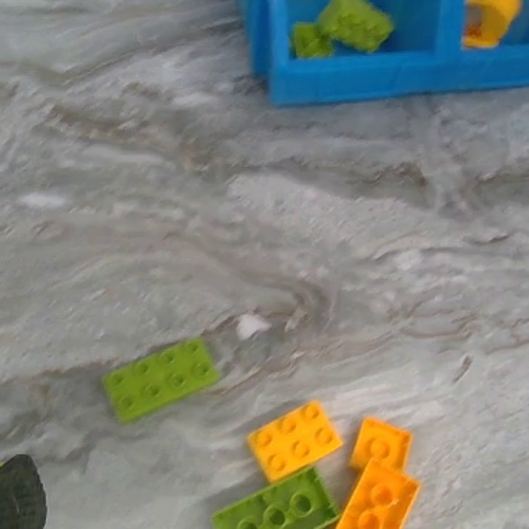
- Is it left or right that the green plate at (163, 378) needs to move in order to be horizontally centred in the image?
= right
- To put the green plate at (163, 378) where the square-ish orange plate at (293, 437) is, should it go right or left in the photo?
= right
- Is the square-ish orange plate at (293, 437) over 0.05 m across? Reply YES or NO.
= NO
